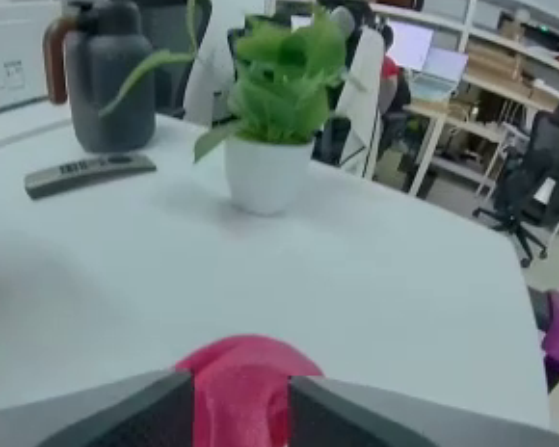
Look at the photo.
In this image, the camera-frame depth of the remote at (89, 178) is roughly 0.316 meters.
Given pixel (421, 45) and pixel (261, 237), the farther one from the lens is pixel (421, 45).
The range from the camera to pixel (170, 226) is 0.278 meters.
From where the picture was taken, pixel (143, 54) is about 0.358 meters away.
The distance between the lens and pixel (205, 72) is 2.316 meters.
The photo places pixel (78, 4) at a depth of 0.276 meters.
